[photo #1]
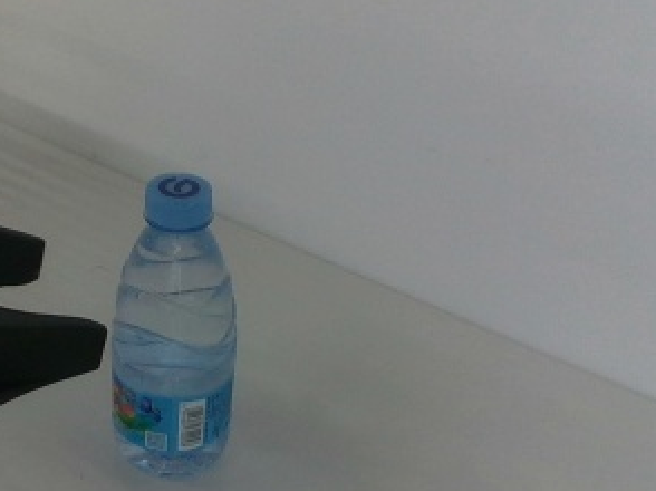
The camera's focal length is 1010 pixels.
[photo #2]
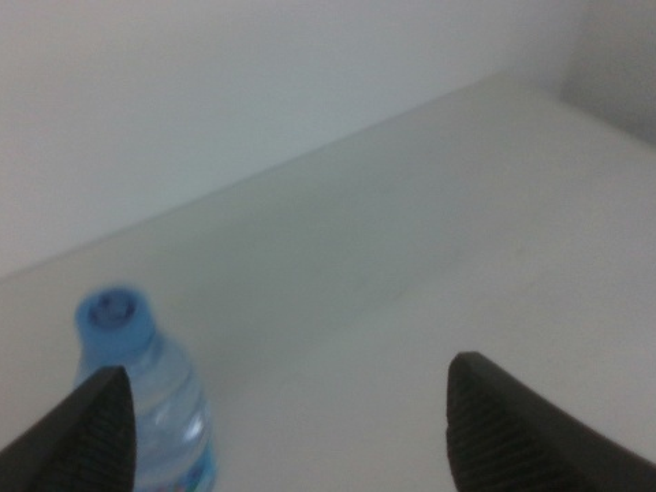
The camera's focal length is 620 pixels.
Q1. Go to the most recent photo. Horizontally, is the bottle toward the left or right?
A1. left

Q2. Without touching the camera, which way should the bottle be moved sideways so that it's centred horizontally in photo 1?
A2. right

